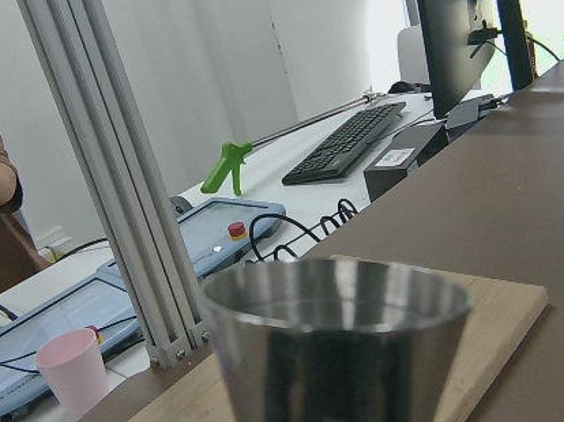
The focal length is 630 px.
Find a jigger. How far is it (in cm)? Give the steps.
Pixel: (334, 349)
Endpoints: (224, 376), (446, 376)
Apparent size = 446 - 224 = 222 px
Physical size ~ 3.5 cm
Distance = focal length * physical size / apparent size = 630 * 3.5 / 222 = 9.9 cm
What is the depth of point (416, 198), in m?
0.848
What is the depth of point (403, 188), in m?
0.890
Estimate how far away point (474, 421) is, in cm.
45.3
